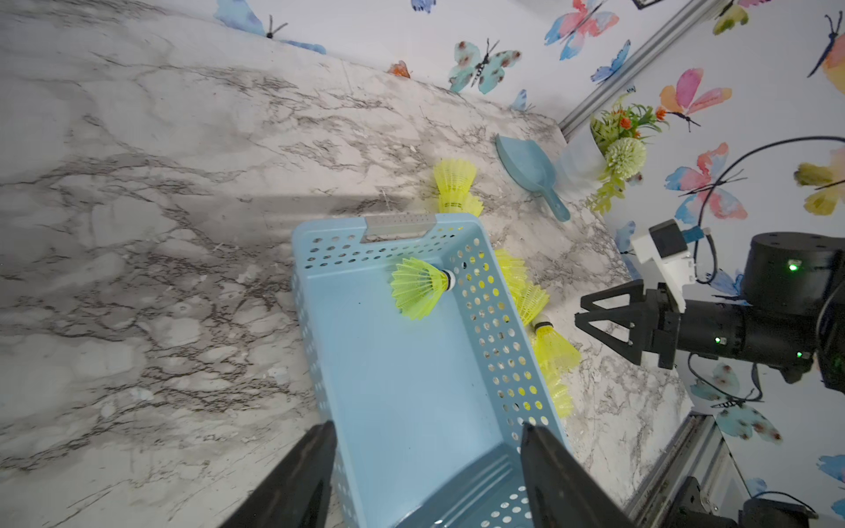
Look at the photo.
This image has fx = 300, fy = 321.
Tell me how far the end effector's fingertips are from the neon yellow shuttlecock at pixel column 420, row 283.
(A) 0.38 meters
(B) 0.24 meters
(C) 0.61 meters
(B)

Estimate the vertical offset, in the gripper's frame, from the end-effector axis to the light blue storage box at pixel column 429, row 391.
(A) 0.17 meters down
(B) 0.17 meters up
(A)

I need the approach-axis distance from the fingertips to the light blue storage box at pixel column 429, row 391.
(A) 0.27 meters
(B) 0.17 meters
(B)

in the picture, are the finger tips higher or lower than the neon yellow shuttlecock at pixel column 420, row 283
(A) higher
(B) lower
(B)

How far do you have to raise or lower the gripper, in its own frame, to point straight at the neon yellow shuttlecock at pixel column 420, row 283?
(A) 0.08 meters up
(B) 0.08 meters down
(B)

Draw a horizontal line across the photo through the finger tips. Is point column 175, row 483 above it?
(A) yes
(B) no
(B)

